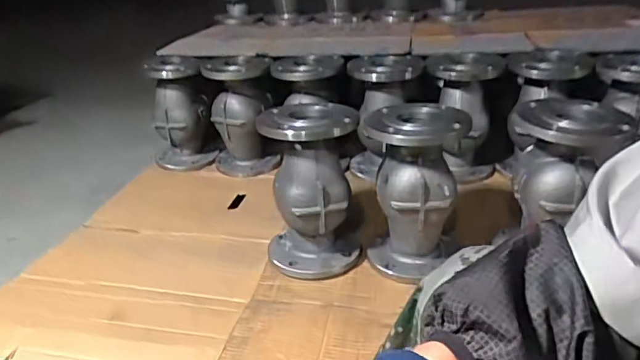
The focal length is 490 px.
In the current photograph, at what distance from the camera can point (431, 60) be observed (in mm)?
1147

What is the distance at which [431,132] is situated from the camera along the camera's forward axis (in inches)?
30.69

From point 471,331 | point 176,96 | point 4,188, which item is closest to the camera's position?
point 471,331

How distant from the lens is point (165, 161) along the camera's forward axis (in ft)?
4.436

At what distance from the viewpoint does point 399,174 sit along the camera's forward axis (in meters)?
0.832

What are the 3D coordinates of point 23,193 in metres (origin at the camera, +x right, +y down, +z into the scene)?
(-0.978, 0.044, 1.628)

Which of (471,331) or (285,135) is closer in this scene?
(471,331)

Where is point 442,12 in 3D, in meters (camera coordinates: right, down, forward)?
(0.364, -0.499, 1.468)

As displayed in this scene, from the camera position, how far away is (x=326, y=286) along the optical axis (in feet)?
2.873

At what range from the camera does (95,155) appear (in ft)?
5.846

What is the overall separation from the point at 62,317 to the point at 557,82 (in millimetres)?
1041

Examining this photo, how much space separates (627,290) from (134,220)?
100.0cm

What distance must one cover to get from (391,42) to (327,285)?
0.698 m

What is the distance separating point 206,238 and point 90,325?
288 millimetres

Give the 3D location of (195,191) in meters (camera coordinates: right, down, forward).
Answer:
(-0.300, 0.028, 1.192)

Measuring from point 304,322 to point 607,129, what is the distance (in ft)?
1.763

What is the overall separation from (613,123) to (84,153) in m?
1.629

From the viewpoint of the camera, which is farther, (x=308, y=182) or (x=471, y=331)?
(x=308, y=182)

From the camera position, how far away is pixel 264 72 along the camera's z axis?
44.75 inches

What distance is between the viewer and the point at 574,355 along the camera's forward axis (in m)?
0.256

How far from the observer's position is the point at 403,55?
48.19 inches

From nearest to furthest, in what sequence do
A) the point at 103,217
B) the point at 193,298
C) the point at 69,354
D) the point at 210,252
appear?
the point at 69,354
the point at 193,298
the point at 210,252
the point at 103,217

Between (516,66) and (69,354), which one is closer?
(69,354)
